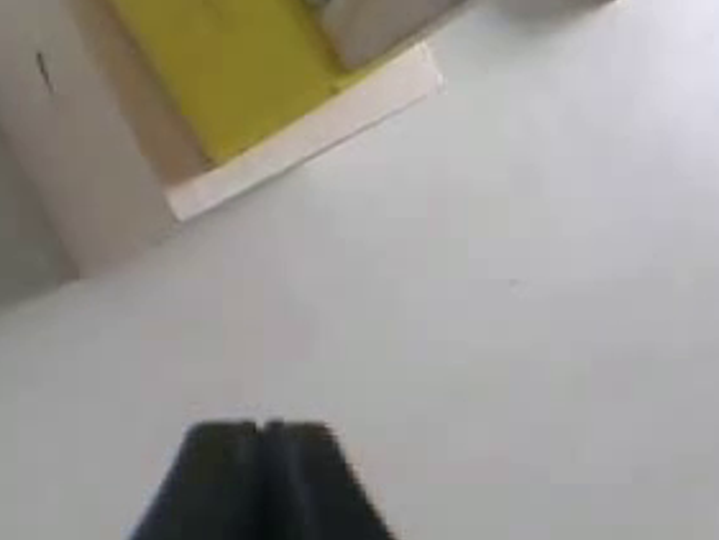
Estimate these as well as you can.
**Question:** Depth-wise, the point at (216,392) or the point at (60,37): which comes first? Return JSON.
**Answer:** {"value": "point at (60,37)"}

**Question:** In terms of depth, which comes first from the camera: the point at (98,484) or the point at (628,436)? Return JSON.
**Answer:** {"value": "point at (98,484)"}

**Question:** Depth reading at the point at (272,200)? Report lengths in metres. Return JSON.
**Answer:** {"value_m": 0.36}

